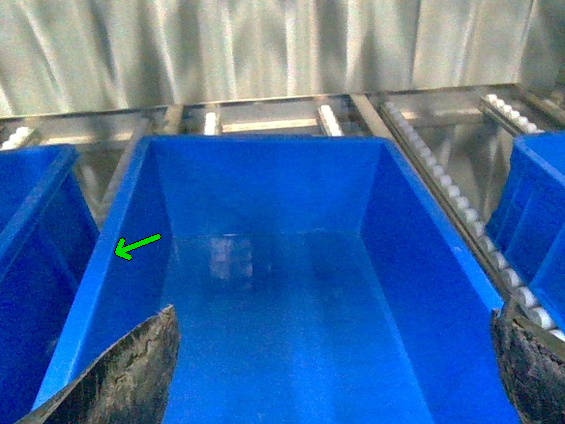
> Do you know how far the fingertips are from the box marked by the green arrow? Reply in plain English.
Distance from the fingertips to the box marked by the green arrow: 0.336 m.
